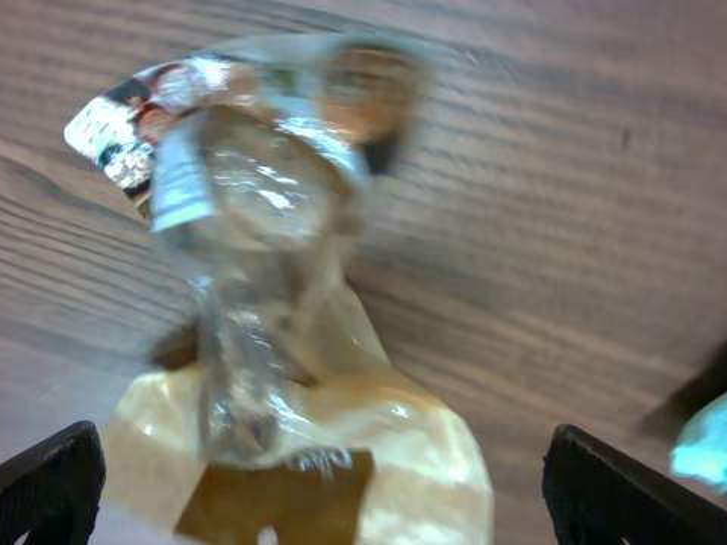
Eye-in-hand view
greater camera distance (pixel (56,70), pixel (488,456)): pixel (488,456)
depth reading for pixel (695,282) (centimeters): 23.7
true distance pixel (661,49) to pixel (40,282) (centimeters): 27.2
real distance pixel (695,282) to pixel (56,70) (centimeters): 28.7
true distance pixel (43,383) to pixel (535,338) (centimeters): 22.4
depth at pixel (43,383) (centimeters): 20.7
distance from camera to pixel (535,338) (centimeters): 23.3
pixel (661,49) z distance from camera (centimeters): 20.6
